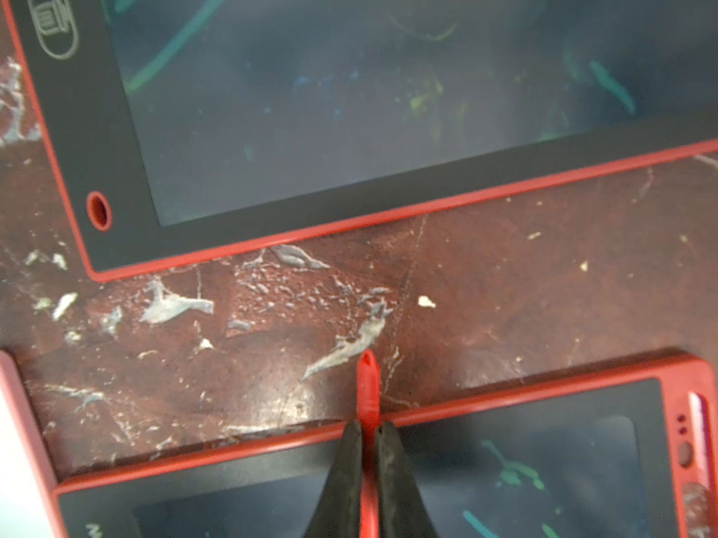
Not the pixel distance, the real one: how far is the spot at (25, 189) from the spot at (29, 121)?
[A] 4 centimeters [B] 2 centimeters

[B]

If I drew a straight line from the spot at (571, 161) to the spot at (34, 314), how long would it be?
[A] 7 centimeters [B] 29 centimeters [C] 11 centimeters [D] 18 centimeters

[D]

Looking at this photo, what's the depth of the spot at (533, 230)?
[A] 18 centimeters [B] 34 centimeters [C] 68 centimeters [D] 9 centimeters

[D]

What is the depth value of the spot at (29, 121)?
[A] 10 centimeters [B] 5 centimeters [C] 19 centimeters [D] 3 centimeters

[A]

